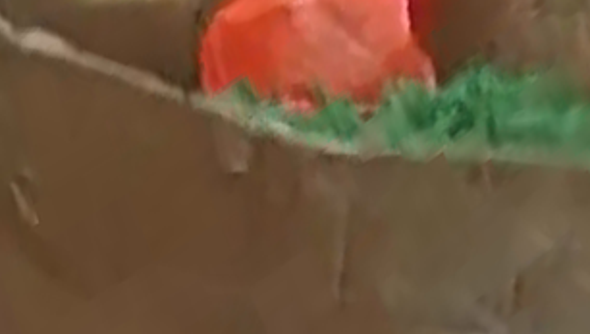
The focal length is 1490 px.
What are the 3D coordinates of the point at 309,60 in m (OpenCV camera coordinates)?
(0.012, -0.086, 1.214)

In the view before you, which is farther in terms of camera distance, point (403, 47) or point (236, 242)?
point (403, 47)

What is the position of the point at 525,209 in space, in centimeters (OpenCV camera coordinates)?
(12.1, 2.2, 78.5)

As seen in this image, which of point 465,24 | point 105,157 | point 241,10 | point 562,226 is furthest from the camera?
point 465,24

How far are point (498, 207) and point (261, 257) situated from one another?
0.138m

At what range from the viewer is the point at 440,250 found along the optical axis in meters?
0.793

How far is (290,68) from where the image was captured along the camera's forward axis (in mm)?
1226

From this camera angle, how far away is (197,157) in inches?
33.73

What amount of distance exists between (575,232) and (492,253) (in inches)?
1.76

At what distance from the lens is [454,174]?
78.0 cm

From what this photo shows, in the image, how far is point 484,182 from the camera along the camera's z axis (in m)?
0.788

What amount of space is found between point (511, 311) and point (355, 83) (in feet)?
1.438

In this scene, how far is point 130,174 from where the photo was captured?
0.890 m

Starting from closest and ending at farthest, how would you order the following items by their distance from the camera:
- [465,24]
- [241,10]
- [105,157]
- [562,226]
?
1. [562,226]
2. [105,157]
3. [241,10]
4. [465,24]

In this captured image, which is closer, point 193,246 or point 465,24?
point 193,246

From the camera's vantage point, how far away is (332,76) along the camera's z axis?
1.214 metres

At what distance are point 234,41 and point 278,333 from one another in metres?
0.472

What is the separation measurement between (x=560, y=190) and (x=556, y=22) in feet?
2.683

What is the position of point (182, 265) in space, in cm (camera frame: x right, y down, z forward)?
(-6.6, 5.7, 86.4)

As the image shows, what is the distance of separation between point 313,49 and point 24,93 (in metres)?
0.323

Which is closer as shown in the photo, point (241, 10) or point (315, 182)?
point (315, 182)

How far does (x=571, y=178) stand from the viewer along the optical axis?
2.563 feet

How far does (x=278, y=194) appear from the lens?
816mm
